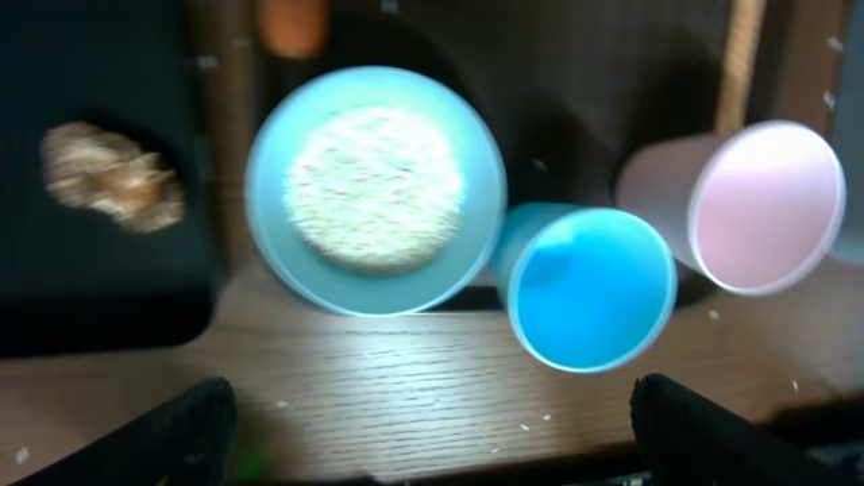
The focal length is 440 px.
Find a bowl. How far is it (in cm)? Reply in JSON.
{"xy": [375, 191], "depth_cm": 24.3}
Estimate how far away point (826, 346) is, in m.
0.328
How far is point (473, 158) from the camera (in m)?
0.228
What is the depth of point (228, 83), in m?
0.232
